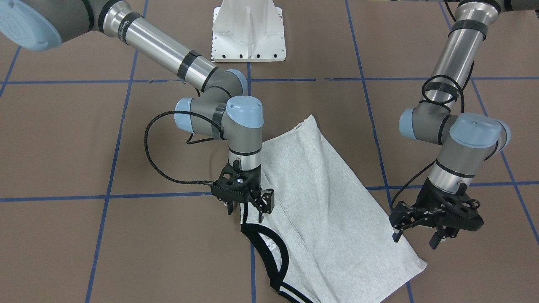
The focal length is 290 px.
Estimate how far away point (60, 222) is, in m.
0.779
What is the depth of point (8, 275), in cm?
72.2
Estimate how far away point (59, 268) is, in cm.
73.1
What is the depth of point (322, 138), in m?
0.899
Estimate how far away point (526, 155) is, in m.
0.922
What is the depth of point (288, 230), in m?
0.779
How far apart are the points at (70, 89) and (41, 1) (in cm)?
46.3
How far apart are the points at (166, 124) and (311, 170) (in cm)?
47.6
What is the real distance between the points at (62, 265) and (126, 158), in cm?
31.1
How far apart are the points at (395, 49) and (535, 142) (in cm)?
54.8
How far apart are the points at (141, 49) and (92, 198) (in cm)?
43.3
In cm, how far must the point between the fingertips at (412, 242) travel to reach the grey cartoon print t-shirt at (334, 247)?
18.9
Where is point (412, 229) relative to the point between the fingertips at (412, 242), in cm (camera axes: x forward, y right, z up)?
11.4, 5.5, 0.0
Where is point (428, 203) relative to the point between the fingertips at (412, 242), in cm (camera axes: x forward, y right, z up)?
-8.3, -0.8, 10.7
